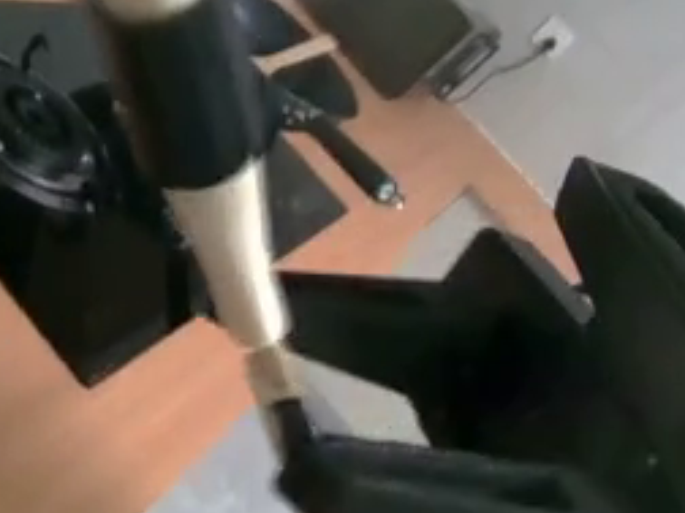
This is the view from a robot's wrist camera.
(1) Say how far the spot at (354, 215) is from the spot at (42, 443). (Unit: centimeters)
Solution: About 64.5 cm
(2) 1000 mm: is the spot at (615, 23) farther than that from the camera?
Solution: Yes
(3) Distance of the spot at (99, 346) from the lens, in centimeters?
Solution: About 66.9 cm
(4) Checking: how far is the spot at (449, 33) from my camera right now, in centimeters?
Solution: About 168.4 cm
